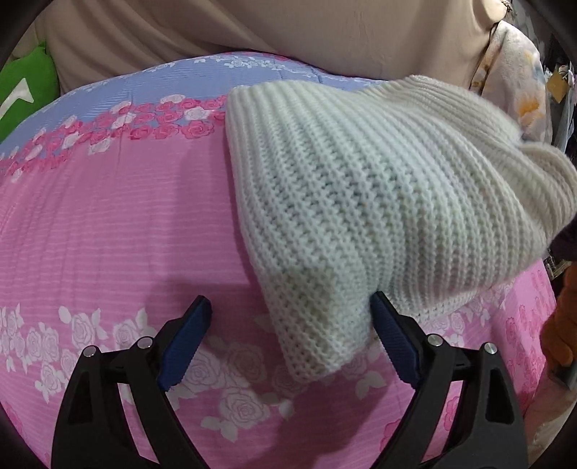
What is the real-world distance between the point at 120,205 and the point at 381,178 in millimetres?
174

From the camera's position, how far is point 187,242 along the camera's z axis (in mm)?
131

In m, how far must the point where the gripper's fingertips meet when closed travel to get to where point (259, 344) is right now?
0.04

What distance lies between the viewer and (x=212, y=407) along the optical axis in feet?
0.27

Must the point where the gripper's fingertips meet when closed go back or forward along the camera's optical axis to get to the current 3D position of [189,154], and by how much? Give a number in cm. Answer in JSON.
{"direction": "forward", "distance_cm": 4.4}

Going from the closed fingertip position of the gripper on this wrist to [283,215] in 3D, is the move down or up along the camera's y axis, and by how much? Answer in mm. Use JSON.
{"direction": "up", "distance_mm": 44}

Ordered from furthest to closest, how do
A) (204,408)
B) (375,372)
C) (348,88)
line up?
(348,88) → (375,372) → (204,408)

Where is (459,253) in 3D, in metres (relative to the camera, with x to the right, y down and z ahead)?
(0.082, 0.008, 0.082)

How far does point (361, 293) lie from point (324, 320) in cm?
2.2

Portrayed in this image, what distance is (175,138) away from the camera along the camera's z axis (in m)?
0.18

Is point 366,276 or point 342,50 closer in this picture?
point 366,276

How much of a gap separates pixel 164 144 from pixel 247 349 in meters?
0.19

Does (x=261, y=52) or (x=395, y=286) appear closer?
(x=395, y=286)

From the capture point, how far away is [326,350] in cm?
8.7

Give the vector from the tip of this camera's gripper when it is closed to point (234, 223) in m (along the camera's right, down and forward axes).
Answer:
(-0.035, -0.043, 0.016)

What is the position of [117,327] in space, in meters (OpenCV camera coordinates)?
(-0.097, 0.052, 0.091)

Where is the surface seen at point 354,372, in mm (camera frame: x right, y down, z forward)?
(38, 78, 105)

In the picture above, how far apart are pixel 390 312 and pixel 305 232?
52 millimetres

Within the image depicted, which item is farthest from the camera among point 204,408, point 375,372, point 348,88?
point 348,88

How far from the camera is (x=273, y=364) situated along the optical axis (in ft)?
0.34

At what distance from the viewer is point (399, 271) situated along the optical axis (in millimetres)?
99

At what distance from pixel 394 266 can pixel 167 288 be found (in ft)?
0.40

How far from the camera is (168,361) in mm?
61

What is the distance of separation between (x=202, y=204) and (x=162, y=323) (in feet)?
0.28

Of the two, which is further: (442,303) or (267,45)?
(267,45)

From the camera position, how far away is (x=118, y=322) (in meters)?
0.09

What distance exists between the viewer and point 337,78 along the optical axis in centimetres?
35.5
